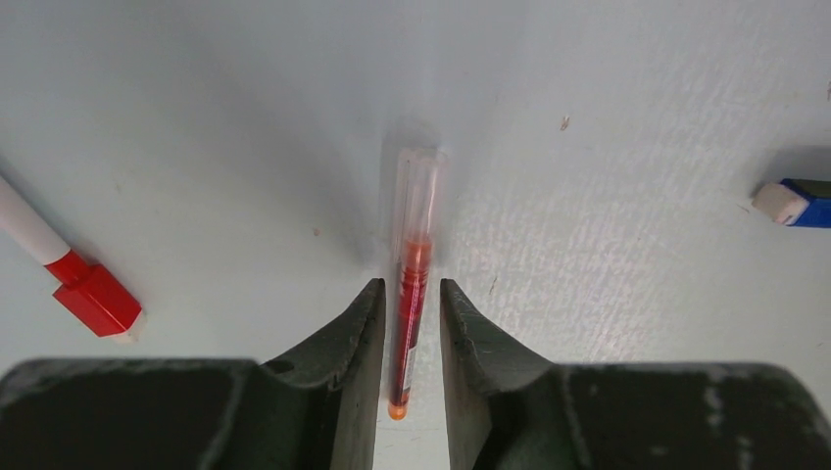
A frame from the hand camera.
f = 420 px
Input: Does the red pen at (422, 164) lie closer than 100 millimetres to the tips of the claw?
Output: Yes.
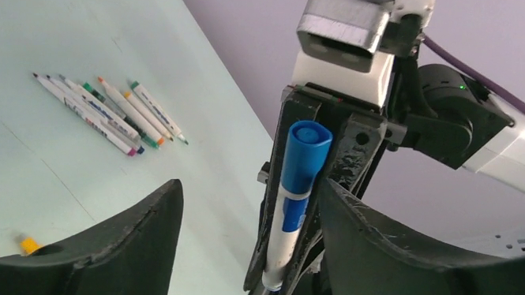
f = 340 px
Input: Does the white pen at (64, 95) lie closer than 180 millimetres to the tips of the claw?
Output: No.
